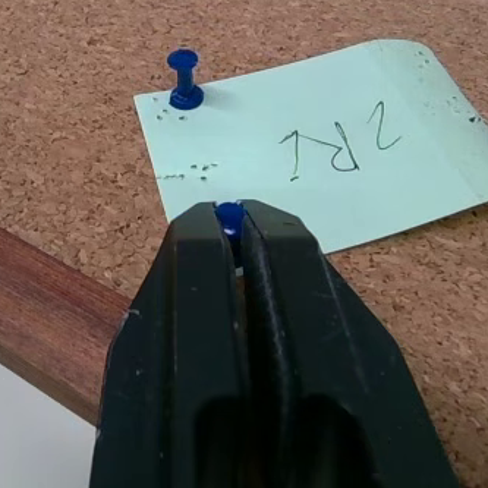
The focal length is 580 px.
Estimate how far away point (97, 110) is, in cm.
13.1
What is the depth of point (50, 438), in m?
0.100
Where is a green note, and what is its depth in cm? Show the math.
Location: (361, 139)
Endpoints: (160, 190), (480, 116)
Size in the image = √((480 − 160)² + (190 − 116)²) = 328 px
True size ≈ 7.3 cm
Distance = focal length × true size ÷ size in the image = 580 × 7.3 ÷ 328 = 12.9 cm
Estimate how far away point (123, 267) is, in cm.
10.6
